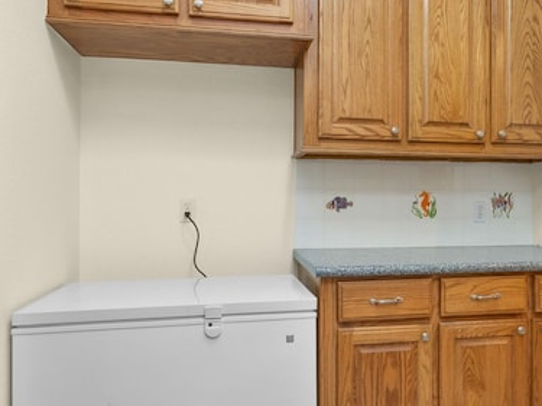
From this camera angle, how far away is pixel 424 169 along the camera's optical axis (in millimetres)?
2405

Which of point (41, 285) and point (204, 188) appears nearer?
point (41, 285)

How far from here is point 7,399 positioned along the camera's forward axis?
1544 mm

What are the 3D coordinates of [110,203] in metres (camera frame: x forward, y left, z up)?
(2.26, 0.68, 0.00)

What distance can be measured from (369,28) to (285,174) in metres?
0.73

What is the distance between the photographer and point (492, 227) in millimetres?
2437

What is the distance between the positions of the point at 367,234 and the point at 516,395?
937 millimetres

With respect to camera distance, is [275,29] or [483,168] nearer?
[275,29]

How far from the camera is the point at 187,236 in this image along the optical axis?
2286mm

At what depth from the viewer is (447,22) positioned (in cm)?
207

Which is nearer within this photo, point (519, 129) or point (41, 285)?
point (41, 285)

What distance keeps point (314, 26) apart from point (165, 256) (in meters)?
1.16

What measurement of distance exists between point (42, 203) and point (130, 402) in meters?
0.73

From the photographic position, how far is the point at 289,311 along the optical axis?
1.63 meters

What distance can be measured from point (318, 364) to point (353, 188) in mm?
905

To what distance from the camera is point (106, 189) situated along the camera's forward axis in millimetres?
2258

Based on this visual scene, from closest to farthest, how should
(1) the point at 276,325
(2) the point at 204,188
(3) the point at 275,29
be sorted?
(1) the point at 276,325
(3) the point at 275,29
(2) the point at 204,188

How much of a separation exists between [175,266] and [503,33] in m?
1.77

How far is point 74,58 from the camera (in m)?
2.18

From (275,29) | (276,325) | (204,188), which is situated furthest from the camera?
(204,188)

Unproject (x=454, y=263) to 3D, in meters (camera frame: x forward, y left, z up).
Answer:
(1.82, -0.69, -0.23)

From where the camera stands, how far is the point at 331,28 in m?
2.02

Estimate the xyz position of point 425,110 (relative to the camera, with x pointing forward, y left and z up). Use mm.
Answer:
(2069, -658, 393)
